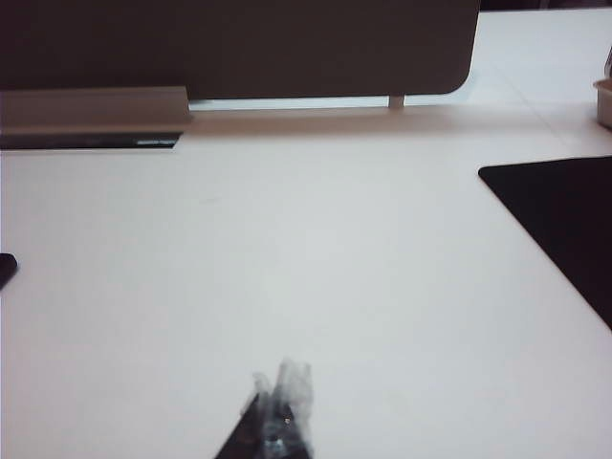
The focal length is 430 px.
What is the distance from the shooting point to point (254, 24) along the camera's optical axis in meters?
0.615

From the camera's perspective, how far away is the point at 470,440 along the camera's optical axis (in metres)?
0.254

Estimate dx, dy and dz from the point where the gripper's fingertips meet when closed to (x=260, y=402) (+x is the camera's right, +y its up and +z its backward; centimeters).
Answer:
(-2.4, -7.4, -18.4)

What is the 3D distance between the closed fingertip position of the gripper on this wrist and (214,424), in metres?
0.198

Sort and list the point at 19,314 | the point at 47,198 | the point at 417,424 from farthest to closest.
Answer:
the point at 47,198
the point at 19,314
the point at 417,424

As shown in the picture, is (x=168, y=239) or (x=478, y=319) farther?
(x=168, y=239)

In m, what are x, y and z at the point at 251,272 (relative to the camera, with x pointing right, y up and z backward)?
(-0.053, -0.039, -0.384)

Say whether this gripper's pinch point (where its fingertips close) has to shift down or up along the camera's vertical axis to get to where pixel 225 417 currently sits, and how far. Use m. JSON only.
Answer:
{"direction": "down", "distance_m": 0.081}

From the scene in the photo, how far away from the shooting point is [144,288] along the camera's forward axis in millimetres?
371

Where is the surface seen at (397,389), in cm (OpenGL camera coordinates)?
(5.6, -10.5, -28.3)

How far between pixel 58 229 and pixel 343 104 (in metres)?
0.457

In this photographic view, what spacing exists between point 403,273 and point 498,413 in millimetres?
136

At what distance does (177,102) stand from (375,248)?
0.419 m

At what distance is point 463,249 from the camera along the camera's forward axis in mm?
398

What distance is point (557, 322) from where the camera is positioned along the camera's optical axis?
32.4 cm

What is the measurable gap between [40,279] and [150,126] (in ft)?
1.141

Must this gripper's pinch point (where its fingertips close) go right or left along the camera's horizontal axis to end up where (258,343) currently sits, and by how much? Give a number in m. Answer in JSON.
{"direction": "left", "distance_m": 0.030}

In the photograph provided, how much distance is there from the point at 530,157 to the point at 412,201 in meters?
0.184

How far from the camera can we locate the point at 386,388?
0.931ft

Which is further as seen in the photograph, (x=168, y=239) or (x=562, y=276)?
(x=168, y=239)

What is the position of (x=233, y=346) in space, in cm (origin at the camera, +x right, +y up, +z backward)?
(-5.7, -8.6, -31.7)

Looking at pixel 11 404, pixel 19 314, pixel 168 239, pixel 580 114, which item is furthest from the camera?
pixel 580 114

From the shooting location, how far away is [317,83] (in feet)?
2.170

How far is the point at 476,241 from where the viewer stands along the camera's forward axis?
0.407 m

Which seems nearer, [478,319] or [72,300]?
[478,319]

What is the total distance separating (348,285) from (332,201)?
134 mm

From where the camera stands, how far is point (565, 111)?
65.0 centimetres
